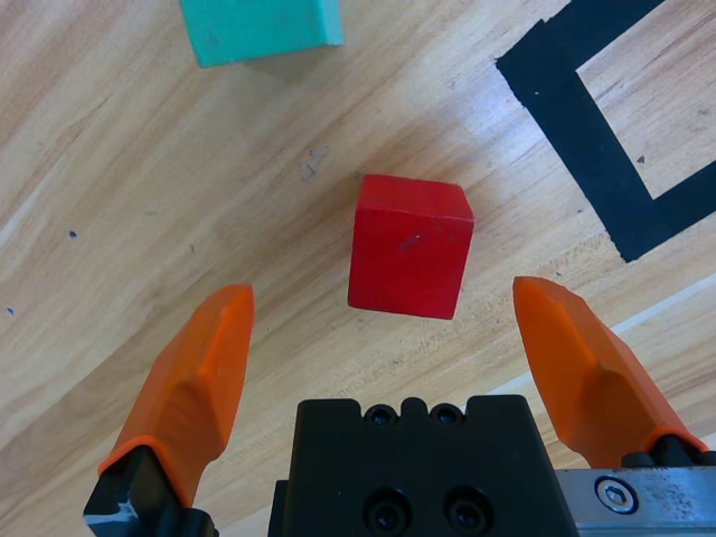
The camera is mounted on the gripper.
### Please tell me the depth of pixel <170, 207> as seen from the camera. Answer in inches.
7.7 inches

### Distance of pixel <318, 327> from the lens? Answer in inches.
8.6 inches

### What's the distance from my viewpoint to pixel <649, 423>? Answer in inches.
3.2 inches

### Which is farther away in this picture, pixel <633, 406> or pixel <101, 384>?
Pixel <101, 384>

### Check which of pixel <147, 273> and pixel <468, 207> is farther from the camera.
Pixel <147, 273>

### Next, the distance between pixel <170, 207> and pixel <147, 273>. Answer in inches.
1.5 inches

